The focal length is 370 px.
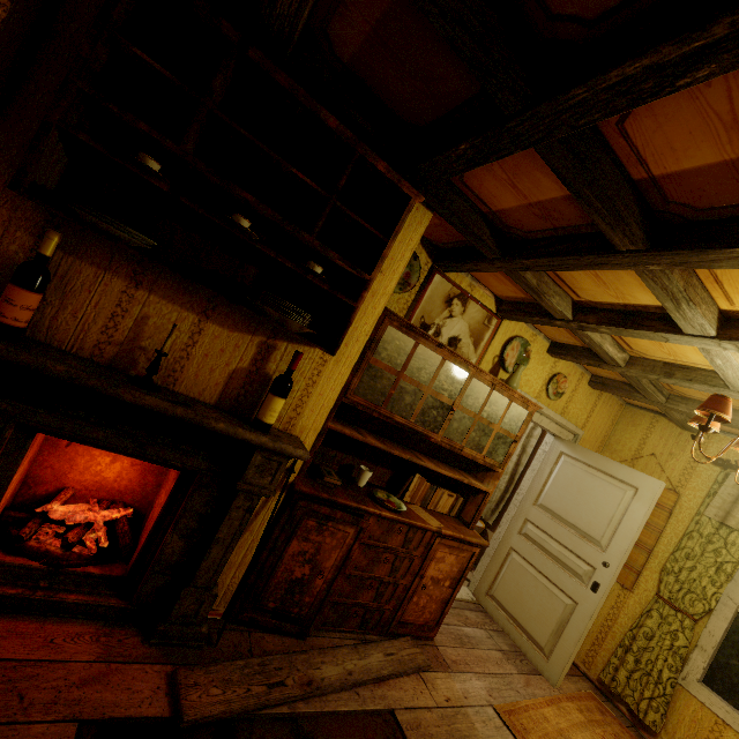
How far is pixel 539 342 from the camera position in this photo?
3748mm

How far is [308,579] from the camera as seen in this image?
7.89 ft

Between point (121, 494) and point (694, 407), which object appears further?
point (694, 407)

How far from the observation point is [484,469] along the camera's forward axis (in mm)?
3396

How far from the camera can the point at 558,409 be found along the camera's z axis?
4.11m

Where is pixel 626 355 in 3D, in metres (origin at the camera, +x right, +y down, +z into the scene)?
(2.16, -0.12, 3.11)

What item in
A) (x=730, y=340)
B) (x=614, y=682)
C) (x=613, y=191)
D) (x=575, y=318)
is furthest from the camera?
(x=614, y=682)

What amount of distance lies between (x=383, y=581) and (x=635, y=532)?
7.70 feet

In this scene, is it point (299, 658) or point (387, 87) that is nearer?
point (387, 87)

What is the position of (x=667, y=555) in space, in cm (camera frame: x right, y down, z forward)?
(302, 188, 373)

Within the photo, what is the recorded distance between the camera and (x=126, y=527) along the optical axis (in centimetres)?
222

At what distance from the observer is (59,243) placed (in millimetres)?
1496

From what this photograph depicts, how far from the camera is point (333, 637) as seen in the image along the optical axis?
8.54 feet

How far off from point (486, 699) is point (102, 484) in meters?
3.14

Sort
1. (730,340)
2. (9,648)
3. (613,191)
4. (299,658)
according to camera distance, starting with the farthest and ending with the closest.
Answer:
1. (299,658)
2. (730,340)
3. (9,648)
4. (613,191)

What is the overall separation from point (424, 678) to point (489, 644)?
3.90 ft

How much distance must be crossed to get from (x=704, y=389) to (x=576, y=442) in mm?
1712

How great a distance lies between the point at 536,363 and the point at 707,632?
278cm

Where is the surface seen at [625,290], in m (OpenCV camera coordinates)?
(1.53, -0.47, 2.21)

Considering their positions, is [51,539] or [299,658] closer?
[51,539]

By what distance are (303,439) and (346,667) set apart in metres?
1.50

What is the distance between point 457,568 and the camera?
308 centimetres

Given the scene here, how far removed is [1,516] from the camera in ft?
6.64
